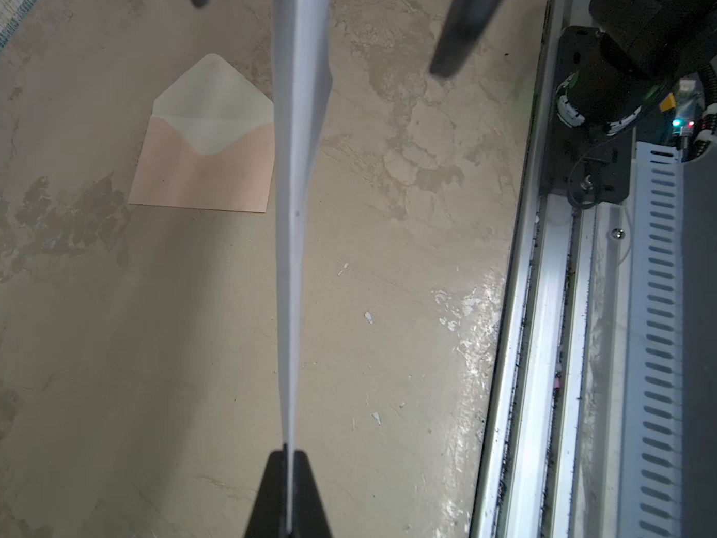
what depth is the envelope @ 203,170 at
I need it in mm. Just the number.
366
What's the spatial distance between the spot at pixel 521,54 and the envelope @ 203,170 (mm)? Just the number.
381
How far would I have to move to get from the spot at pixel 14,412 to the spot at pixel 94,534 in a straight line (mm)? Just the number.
135
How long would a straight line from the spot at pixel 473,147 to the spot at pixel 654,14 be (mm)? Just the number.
143
